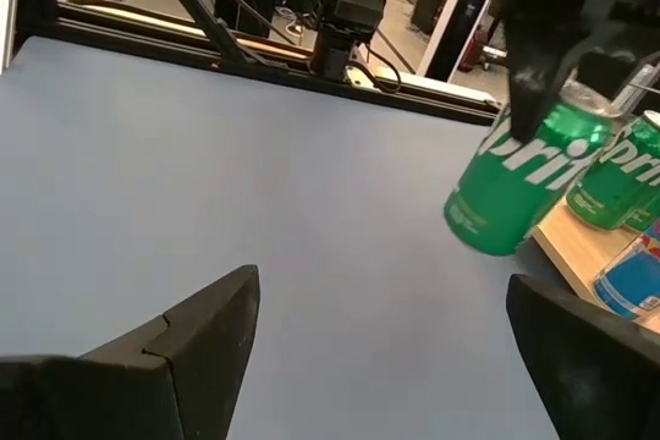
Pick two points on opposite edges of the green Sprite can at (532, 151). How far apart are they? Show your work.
Real size ≈ 12.0 cm
Edges: (460, 236), (587, 88)
Size in pixels = √((587 − 460)² + (236 − 88)²) = 195 px
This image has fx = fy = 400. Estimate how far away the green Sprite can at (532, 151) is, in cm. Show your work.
Distance = focal length × real size ÷ size in pixels = 400 × 12.0 ÷ 195 = 24.6 cm
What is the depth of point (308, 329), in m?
0.276
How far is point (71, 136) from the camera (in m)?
0.353
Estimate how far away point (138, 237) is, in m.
0.290
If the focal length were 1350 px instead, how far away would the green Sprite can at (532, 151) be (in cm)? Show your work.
Distance = focal length × real size ÷ size in pixels = 1350 × 12.0 ÷ 195 = 83.1 cm
